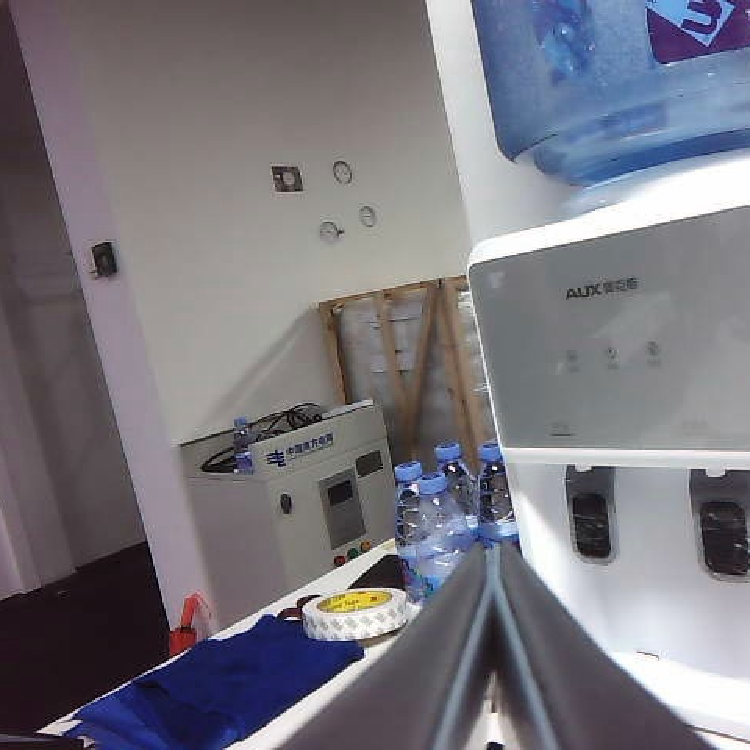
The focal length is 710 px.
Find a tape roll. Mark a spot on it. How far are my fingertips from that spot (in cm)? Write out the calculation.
Where the fingertips would meet: at (412, 650), depth ≈ 9.6 cm
Tape roll: at (361, 613), depth ≈ 74.6 cm
Forward = object depth − fingertip depth = 74.6 − 9.6 = 65.0 cm
Right of the fingertips ≈ -11.4 cm
Down from the fingertips ≈ 21.4 cm
Straight-line distance = √(forward² + right² + down²) = √(65.0² + (-11.4)² + 21.4²) = 69.4 cm
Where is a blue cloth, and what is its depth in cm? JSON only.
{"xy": [228, 686], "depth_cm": 69.8}
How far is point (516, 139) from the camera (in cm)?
53.8
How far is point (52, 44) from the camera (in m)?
2.082
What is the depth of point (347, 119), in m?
2.602
